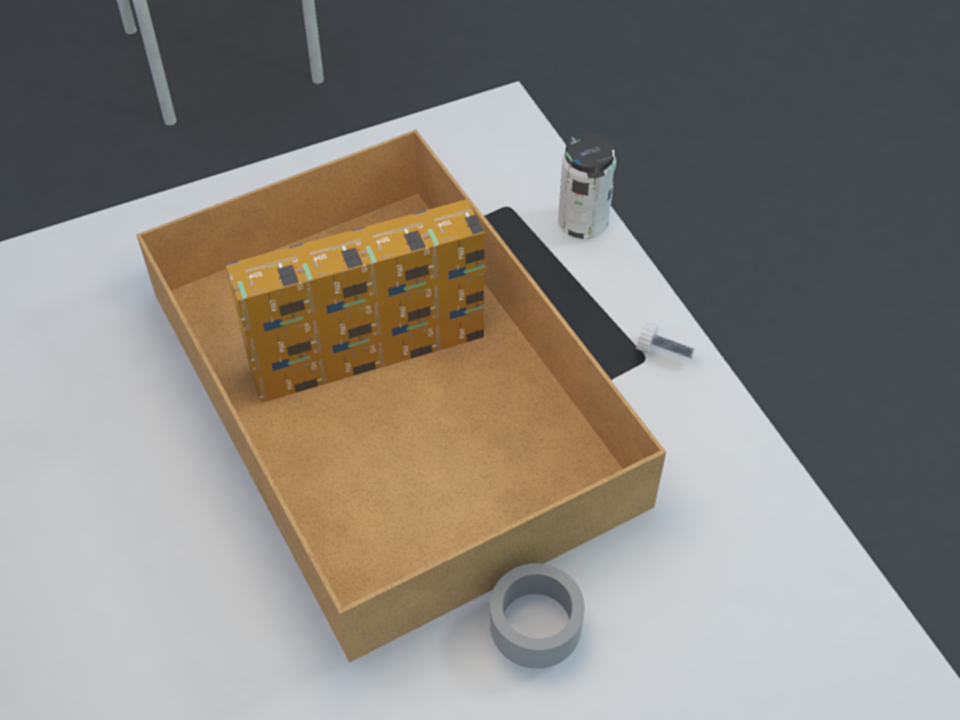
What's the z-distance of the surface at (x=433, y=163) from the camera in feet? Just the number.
5.5

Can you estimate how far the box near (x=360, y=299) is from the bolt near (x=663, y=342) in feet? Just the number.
1.3

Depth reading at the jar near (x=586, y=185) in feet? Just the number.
5.4

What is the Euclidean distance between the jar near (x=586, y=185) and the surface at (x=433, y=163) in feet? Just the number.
0.7

